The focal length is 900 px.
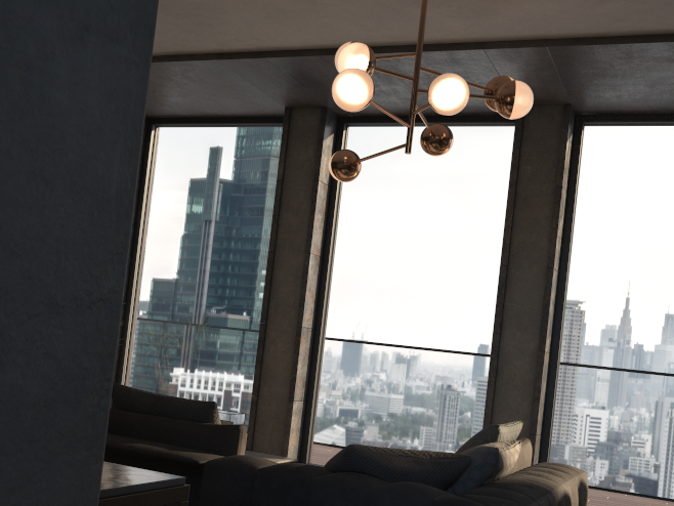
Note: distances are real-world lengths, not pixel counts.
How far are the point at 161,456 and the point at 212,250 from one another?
4.88m

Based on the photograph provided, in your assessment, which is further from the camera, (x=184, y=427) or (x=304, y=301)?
(x=304, y=301)

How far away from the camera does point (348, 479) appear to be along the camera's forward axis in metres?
3.00

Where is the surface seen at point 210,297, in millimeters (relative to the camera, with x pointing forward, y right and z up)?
(7959, -1122, -395)

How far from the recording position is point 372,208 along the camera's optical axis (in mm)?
7525

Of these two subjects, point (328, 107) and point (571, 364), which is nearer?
point (571, 364)

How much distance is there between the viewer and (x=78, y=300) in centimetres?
75

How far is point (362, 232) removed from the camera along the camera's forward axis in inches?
296

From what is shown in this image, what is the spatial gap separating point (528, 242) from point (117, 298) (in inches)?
243

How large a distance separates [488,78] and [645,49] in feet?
3.69

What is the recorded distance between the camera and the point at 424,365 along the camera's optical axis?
717cm

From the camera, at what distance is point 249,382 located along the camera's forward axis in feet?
25.3

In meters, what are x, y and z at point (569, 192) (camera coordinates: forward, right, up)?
(6.93, 1.72, 0.45)

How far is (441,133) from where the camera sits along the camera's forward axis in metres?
5.28

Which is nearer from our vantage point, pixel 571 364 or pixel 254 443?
pixel 571 364

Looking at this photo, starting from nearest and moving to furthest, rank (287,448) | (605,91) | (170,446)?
(170,446) → (605,91) → (287,448)

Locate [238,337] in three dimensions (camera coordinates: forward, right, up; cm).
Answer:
(780, -86, -74)

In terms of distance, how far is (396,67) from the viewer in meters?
6.33

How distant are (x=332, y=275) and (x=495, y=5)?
2929 mm

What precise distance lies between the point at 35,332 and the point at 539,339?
6178 mm

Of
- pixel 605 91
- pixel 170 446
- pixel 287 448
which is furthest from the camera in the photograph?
pixel 287 448

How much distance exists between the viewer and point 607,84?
6274mm

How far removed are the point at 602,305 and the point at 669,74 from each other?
5.61 feet
